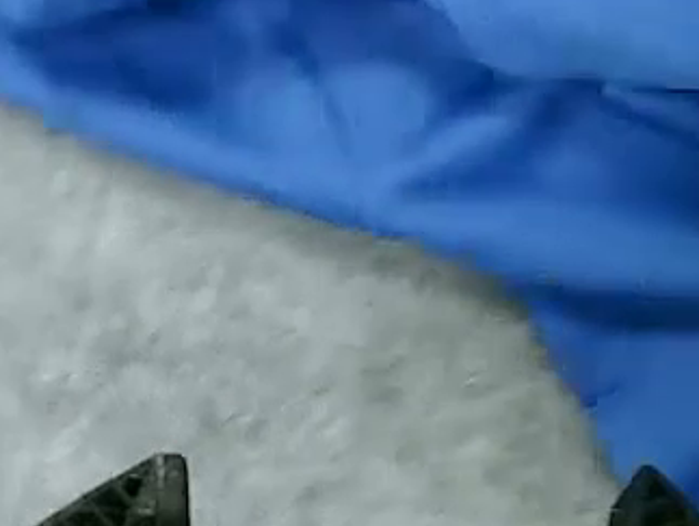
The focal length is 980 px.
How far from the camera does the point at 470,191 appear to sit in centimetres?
21.4

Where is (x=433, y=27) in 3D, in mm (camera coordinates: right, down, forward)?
(17, -49, 215)

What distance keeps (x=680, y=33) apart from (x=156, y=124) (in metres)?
0.10

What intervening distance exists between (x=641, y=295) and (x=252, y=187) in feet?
0.28

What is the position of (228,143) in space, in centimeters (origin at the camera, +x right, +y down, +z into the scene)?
(-2.6, -2.6, 21.2)

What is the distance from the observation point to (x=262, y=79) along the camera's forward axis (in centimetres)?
21.4

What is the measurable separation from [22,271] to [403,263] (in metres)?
0.08

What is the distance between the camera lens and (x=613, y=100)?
0.21 m

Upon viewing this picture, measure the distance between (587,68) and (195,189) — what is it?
0.272 ft

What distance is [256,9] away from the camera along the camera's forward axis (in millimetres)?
213

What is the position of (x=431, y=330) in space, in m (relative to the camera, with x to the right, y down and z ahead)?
(0.018, 0.015, 0.217)

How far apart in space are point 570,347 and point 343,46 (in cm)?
8.0

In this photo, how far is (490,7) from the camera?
0.20 meters

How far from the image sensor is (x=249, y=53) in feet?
0.70

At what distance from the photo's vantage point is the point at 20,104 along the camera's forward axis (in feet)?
0.69

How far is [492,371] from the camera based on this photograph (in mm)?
218

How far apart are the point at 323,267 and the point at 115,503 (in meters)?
0.10

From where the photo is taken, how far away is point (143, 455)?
214 millimetres
